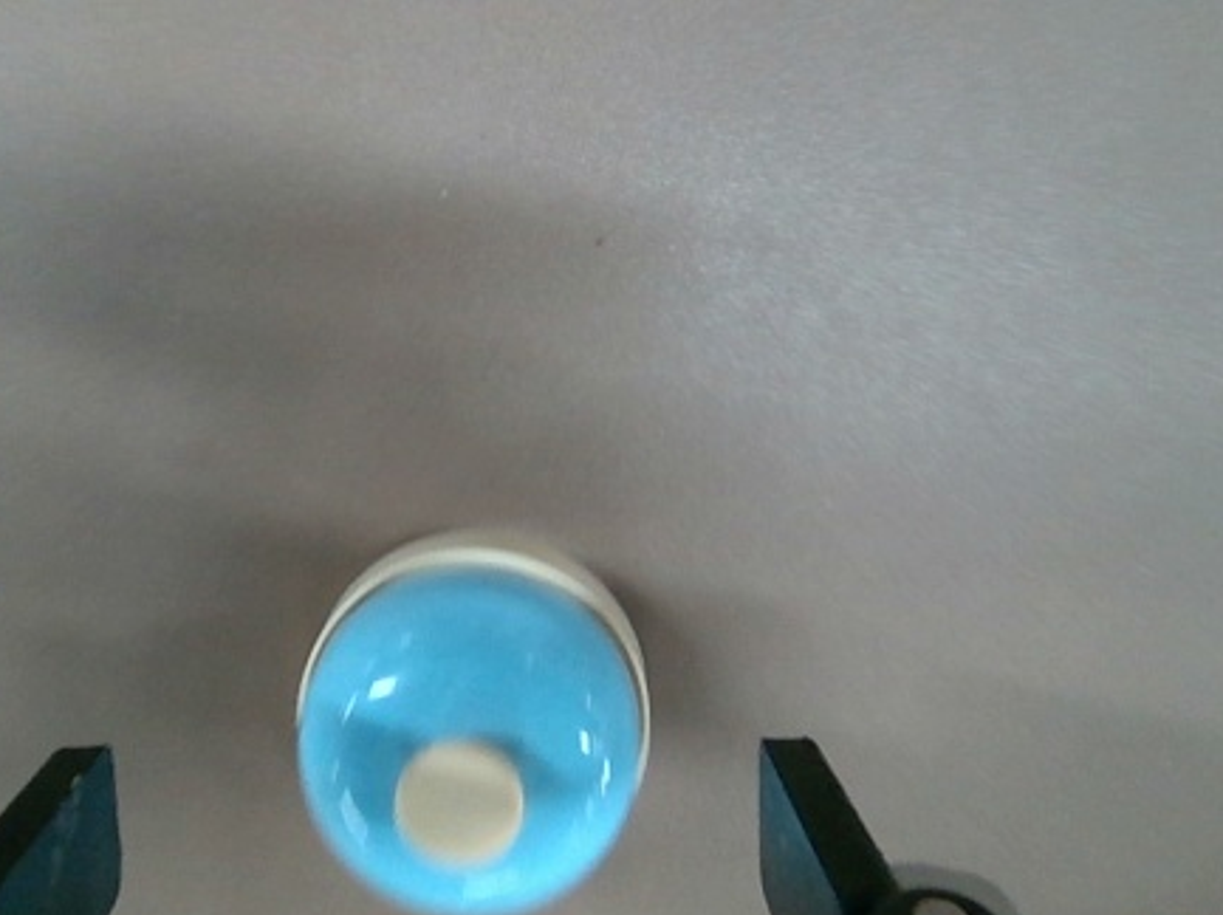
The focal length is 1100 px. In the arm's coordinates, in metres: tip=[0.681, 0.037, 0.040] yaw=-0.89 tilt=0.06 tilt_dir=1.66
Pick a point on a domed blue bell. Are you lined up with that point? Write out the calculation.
Domed blue bell: at (470, 730)
Spot straight below the gripper: (441, 745)
Offset right in the picture ≈ 0.004 m
Offset up in the picture ≈ 0.002 m
Picture right, in the arm's axes = (cos(yaw), sin(yaw)) = (cos(-0.89), sin(-0.89)) = (0.629, -0.777)
Picture up, in the arm's axes = (-sin(yaw), cos(yaw)) = (0.777, 0.629)
Move = offset right · picture right + offset up · picture up = 0.004 · (0.629, -0.777) + 0.002 · (0.777, 0.629) = (0.004, -0.002) m
New position = tip + move = (0.681, 0.037) + (0.004, -0.002) = (0.685, 0.035) m
Distance to move = √(0.004² + (-0.002)²) = 0.004 m
Lined up (within 0.02 m)? 0.004 < 0.02, so yes
